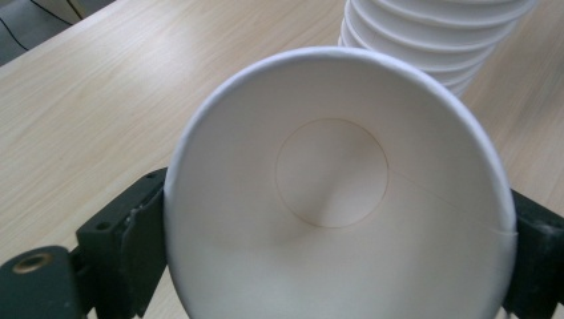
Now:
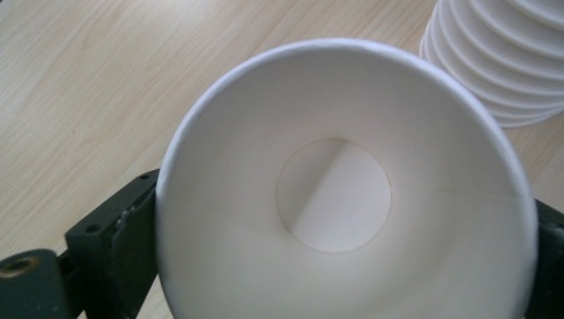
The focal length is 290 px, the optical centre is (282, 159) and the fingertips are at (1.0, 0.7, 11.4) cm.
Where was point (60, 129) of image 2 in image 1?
[49, 156]
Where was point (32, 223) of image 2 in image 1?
[8, 233]
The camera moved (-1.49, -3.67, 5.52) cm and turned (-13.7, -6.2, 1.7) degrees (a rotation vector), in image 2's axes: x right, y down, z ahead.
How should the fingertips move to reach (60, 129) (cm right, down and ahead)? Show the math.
Same point in image 1: (49, 156)
Lens distortion: small
Corrected for the turn = (49, 156) rotated by (13.7, 6.2, -1.7) degrees = (90, 94)
Shift in y = 94 − 129 = -35 px
Pixels from centre = 94 − 159 = -65 px
Depth = (focal length × move down − pixels from centre × move ahead) / shift = (290 × (-3.67) − (-65) × 5.52) / (-35) = (-1064.3 − (-358.8)) / (-35) = -705.5 / (-35) = 20.2 cm
Right of the camera ≈ -15.7 cm
Down from the camera ≈ -2.1 cm
Offset = (right, down, depth) − fingertips = (-15.7, -2.1, 20.2) − (1.0, 0.7, 11.4) = (-16.7, -2.8, 8.8) cm
Is that point where the fingertips would close? no
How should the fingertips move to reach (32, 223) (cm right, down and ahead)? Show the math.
Same point in image 1: (8, 233)
Lens distortion: small
Corrected for the turn = (8, 233) rotated by (13.7, 6.2, -1.7) degrees = (70, 166)
Shift in y = 166 − 223 = -57 px
Pixels from centre = 166 − 159 = 7 px
Depth = (focal length × move down − pixels from centre × move ahead) / shift = (290 × (-3.67) − 7 × 5.52) / (-57) = (-1064.3 − 38.64) / (-57) = -1102.94 / (-57) = 19.3 cm
Right of the camera ≈ -16.8 cm
Down from the camera ≈ 4.3 cm
Offset = (right, down, depth) − fingertips = (-16.8, 4.3, 19.3) − (1.0, 0.7, 11.4) = (-17.8, 3.6, 7.9) cm
Is that point where the fingertips would close? no
